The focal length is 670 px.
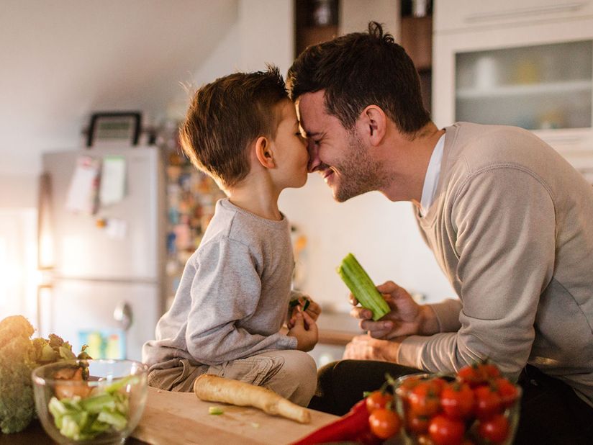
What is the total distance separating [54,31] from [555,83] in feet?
7.07

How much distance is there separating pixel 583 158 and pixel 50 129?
2.66 m

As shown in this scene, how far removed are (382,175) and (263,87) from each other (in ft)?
1.42

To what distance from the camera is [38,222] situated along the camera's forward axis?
11.6ft

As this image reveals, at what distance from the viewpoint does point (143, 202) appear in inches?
133

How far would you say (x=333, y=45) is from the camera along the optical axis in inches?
69.3

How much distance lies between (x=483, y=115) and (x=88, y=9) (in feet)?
5.89

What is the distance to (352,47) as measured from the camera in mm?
1747

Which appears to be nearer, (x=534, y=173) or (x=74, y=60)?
(x=534, y=173)

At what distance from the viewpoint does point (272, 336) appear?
1446 millimetres

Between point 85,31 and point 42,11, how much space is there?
28 cm

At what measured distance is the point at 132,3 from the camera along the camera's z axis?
304 cm

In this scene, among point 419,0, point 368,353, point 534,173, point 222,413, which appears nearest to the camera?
point 222,413

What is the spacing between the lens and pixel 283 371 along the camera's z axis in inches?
53.2

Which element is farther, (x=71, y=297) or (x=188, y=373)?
(x=71, y=297)

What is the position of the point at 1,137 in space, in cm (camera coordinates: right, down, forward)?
(-147, -42, 330)

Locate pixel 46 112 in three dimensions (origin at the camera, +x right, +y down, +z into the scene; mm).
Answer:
(-1266, -555, 3366)

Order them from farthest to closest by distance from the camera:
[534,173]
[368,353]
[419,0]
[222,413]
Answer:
1. [419,0]
2. [368,353]
3. [534,173]
4. [222,413]

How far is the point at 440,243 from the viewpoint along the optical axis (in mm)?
1675

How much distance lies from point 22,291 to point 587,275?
10.1 ft

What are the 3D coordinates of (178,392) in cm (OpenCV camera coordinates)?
(-24, 34, 135)

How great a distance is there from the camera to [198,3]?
11.0 feet

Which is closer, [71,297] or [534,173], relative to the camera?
[534,173]
